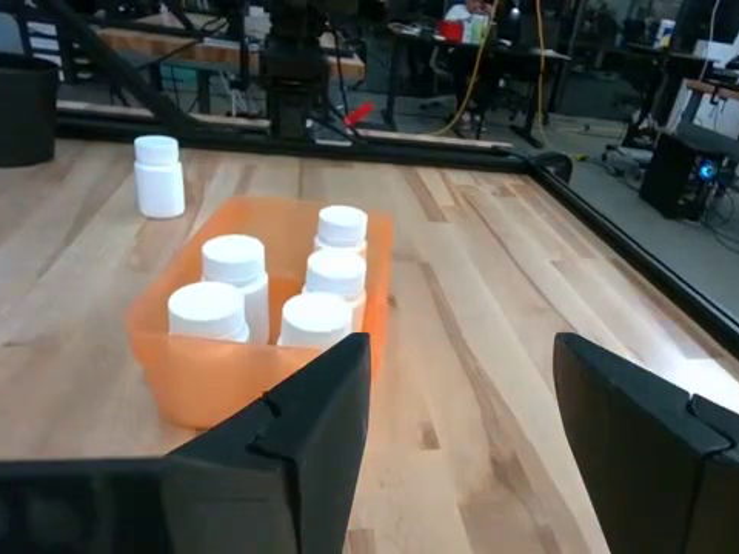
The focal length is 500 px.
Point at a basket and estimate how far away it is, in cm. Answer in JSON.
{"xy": [208, 376], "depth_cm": 23.8}
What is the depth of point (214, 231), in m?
0.346
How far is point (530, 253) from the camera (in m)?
0.531
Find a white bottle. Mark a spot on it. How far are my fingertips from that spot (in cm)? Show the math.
Where the fingertips would meet: at (474, 362), depth: about 10.9 cm
White bottle: at (334, 266), depth: about 28.7 cm
Forward = object depth - fingertip depth = 28.7 - 10.9 = 17.8 cm
Right of the fingertips: about -6.3 cm
Down from the fingertips: about -2.5 cm
Total distance = sqrt(forward^2 + right^2 + down^2) = sqrt(17.8^2 + (-6.3)^2 + (-2.5)^2) = 19.0 cm
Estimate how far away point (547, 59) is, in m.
3.604
